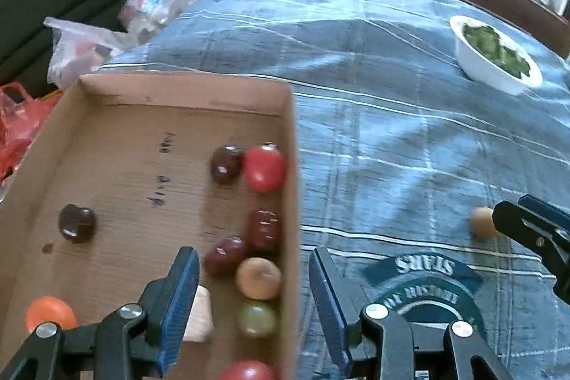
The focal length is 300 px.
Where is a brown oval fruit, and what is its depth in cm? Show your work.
Pixel: (258, 278)
Opposite edges: (236, 276), (281, 280)
Span in pixels = √((281 - 236)² + (280 - 276)²) = 45 px
Real span ≈ 2.6 cm
Distance from the camera = focal length · real span / span in pixels = 300 · 2.6 / 45 = 17.3 cm
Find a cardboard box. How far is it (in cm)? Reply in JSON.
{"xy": [126, 145], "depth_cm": 23.8}
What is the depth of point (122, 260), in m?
0.18
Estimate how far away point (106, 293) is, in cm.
16.9
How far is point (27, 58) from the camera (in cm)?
69.4
